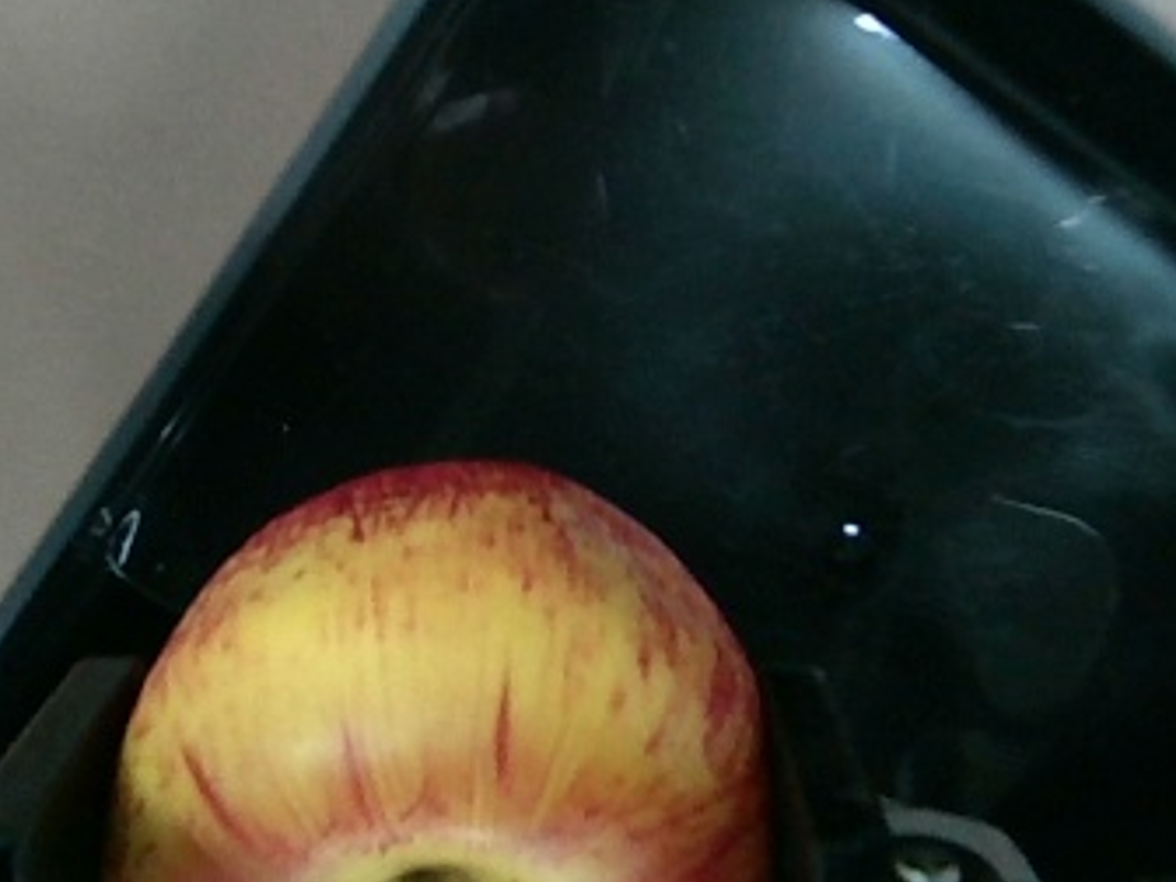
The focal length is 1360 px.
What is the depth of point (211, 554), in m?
0.33
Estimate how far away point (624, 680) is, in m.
0.13
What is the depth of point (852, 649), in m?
0.34
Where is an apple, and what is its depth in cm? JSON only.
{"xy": [435, 785], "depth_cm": 12.3}
